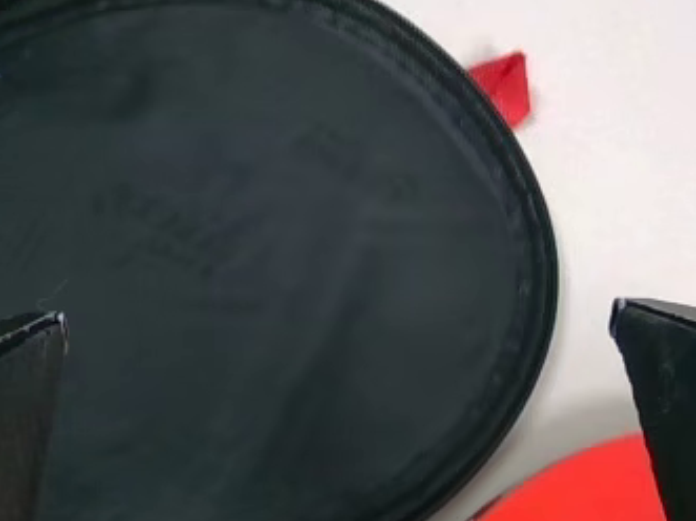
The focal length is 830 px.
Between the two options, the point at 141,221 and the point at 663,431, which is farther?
the point at 141,221

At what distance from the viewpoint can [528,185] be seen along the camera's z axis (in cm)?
24.9

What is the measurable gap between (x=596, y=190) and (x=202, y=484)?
0.482ft

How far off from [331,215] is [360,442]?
0.060 m

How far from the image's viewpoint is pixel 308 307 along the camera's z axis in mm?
218

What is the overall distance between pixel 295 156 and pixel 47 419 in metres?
0.143

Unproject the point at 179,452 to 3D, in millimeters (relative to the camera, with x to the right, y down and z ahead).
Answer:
(-40, 46, 196)

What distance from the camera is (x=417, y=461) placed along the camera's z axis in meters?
0.216

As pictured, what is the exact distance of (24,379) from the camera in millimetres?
84

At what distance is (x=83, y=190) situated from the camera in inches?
8.23

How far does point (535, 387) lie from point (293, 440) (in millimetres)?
68

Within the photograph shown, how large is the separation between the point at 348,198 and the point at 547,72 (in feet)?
0.288

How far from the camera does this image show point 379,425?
0.215 m

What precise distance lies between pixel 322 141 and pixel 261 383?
0.226ft

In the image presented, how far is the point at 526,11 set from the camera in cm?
28.0

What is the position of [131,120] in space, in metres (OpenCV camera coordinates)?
(-0.058, -0.038, 0.217)

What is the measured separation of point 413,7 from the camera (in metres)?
0.264

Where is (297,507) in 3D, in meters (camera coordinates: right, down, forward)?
(-0.012, 0.060, 0.201)

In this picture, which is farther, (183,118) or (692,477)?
(183,118)

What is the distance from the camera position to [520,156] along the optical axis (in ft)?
0.823
